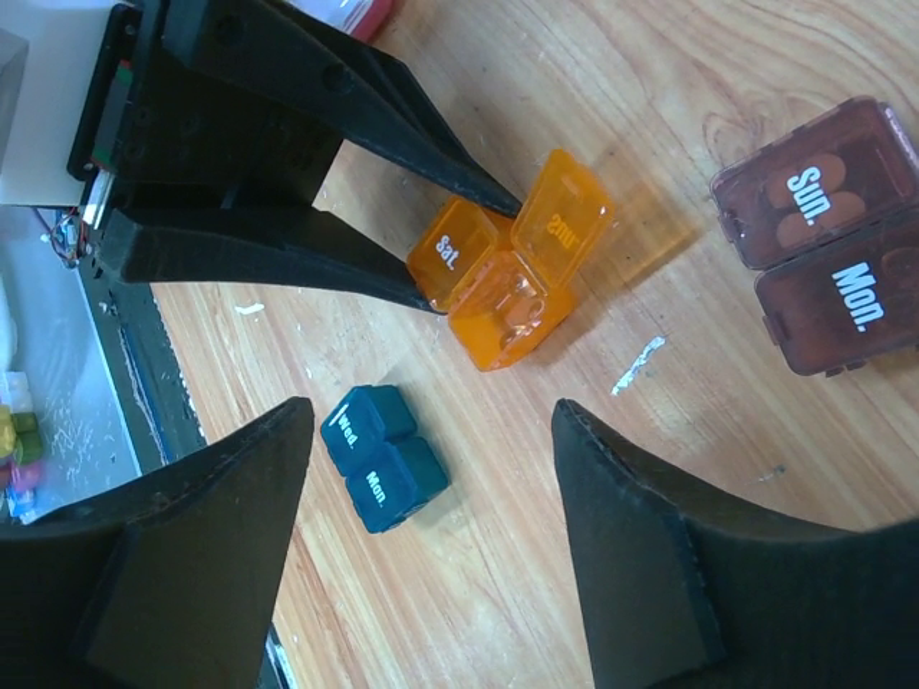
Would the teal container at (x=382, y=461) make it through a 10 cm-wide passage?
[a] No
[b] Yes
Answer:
b
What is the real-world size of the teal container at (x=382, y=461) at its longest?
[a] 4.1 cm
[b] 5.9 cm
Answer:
b
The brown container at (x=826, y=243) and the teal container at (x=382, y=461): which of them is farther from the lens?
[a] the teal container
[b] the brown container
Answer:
a
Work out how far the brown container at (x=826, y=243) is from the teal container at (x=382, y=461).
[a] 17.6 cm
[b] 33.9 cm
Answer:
a
